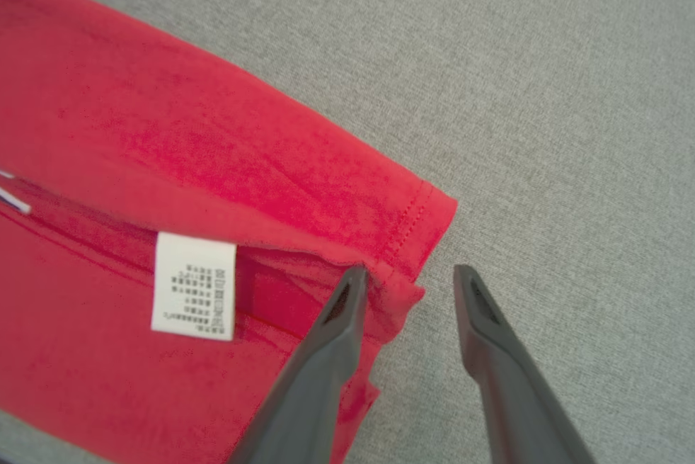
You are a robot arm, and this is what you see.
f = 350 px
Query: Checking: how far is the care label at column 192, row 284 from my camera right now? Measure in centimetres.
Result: 12.3 cm
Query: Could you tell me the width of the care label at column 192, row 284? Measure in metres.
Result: 0.028 m
